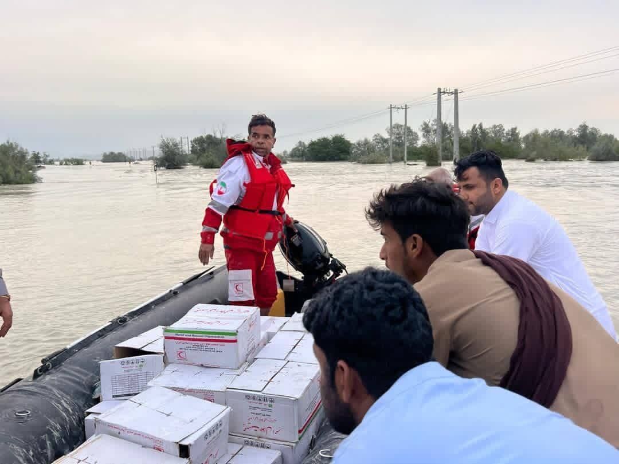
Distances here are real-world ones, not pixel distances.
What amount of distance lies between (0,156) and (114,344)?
3014 cm

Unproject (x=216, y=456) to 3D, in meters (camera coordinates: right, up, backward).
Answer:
(-0.30, -0.74, -1.67)

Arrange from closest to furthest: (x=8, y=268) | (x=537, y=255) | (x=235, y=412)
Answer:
(x=235, y=412)
(x=537, y=255)
(x=8, y=268)

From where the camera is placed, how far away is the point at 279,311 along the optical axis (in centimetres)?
358

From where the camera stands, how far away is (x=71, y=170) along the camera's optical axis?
5247cm

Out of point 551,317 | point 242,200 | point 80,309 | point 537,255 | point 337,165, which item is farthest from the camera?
point 337,165

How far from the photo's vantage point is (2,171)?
27109 millimetres

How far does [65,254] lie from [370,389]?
9.17 metres

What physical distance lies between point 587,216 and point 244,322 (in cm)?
1155

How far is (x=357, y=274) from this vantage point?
98 centimetres

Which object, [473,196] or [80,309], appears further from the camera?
[80,309]

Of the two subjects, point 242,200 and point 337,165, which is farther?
point 337,165

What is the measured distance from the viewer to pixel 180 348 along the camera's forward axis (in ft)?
6.70

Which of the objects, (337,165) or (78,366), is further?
(337,165)

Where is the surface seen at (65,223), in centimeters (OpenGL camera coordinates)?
(-611, 22, -1262)

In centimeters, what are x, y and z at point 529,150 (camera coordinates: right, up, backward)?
(2263, 841, -5203)

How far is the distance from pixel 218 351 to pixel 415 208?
1038 mm

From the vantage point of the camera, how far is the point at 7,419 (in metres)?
1.87

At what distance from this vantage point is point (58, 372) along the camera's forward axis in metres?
2.34

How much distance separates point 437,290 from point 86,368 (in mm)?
1907

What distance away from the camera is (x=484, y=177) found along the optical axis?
2514 millimetres

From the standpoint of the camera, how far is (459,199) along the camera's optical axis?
1420 mm

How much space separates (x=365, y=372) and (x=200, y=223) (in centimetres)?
1177
